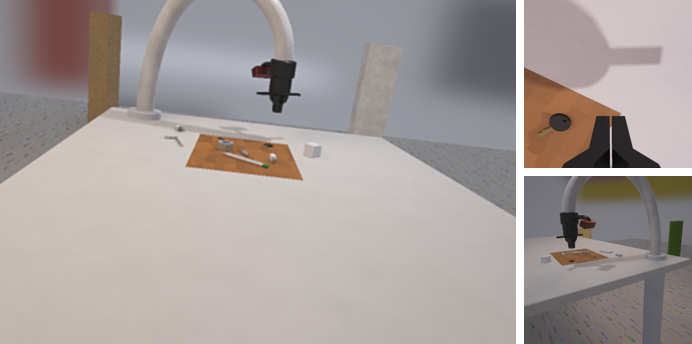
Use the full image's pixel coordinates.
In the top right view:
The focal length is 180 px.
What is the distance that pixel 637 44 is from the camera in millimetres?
153

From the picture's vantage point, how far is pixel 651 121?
0.196 m

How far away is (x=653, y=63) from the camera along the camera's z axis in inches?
6.36

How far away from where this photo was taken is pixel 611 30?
14.6cm

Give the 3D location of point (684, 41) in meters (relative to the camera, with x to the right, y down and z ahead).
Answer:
(0.066, -0.036, 0.152)

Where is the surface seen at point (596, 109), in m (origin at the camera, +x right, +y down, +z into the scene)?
(-0.012, 0.027, 0.186)

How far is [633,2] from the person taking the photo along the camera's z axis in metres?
0.137

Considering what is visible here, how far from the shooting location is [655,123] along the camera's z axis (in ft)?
0.647

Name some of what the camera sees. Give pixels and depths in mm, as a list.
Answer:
- key (557,124): 191 mm

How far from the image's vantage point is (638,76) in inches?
6.62

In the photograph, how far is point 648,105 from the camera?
18.5 centimetres

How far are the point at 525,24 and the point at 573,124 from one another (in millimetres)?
112
